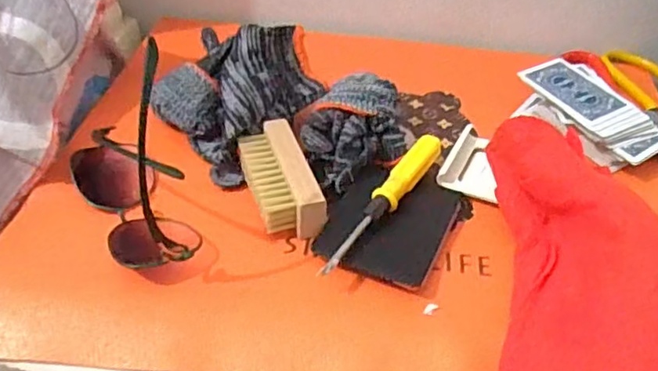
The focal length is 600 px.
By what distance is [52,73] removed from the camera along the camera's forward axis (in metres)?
0.47

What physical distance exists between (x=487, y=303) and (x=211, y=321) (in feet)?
0.56

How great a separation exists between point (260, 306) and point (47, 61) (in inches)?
9.91

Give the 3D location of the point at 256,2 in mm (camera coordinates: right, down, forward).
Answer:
(-72, -187, 634)

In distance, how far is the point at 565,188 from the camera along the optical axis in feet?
1.19

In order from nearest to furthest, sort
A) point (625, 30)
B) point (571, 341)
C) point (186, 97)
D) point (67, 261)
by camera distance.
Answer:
point (571, 341), point (67, 261), point (186, 97), point (625, 30)

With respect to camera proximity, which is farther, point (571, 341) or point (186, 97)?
point (186, 97)

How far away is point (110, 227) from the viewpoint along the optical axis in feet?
1.33

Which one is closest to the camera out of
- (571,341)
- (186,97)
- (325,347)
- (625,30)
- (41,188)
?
(571,341)

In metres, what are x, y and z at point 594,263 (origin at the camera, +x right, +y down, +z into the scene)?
(0.157, 0.046, 0.342)

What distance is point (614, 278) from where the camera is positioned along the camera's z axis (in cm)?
32.5

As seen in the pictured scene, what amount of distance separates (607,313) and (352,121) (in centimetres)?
22.6

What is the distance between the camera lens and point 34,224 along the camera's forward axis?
409 mm

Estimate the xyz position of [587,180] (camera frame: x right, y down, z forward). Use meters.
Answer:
(0.158, -0.003, 0.355)

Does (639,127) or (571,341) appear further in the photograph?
(639,127)

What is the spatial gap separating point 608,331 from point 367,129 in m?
0.23

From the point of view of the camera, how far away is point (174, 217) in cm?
42.0

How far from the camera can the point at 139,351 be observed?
35.3 cm

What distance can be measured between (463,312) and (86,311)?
0.743 ft

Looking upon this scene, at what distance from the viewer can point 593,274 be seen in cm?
33.7

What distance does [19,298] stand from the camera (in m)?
0.38

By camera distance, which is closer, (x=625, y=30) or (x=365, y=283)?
(x=365, y=283)

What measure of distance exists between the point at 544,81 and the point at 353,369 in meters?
0.31
